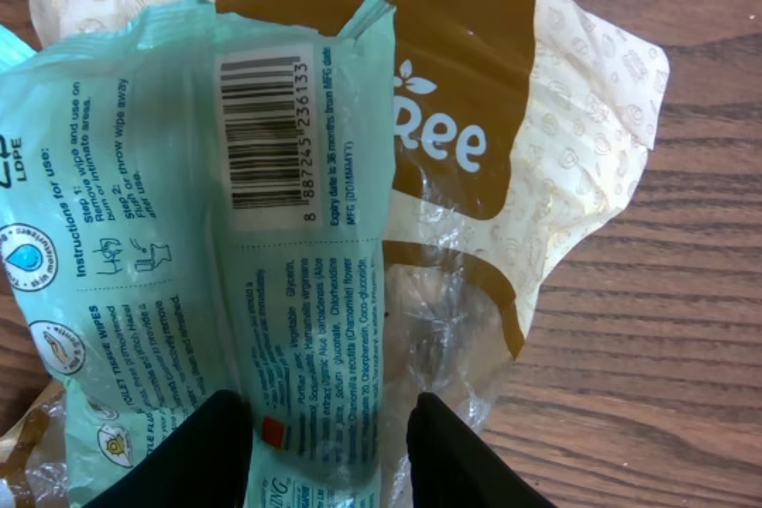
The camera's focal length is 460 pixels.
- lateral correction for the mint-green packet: left
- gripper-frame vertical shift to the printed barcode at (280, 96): up: 63 mm
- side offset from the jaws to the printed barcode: left: 5 mm
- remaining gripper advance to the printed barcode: 5 mm
